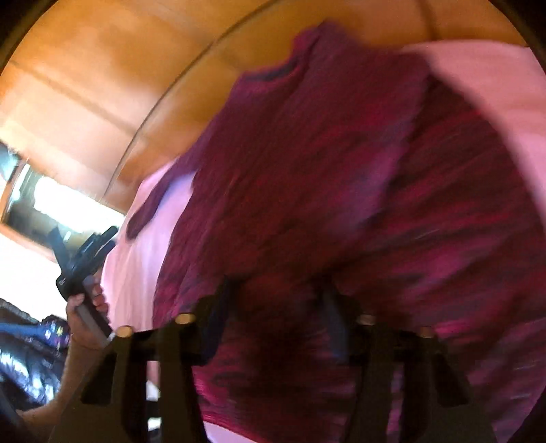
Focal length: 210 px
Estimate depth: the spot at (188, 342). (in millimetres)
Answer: Approximately 66 mm.
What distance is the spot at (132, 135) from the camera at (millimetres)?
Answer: It's 515 mm away.
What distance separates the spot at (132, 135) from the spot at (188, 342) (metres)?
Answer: Straight line: 0.702 m.
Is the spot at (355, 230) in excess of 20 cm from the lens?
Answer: No
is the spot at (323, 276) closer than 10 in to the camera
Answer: Yes
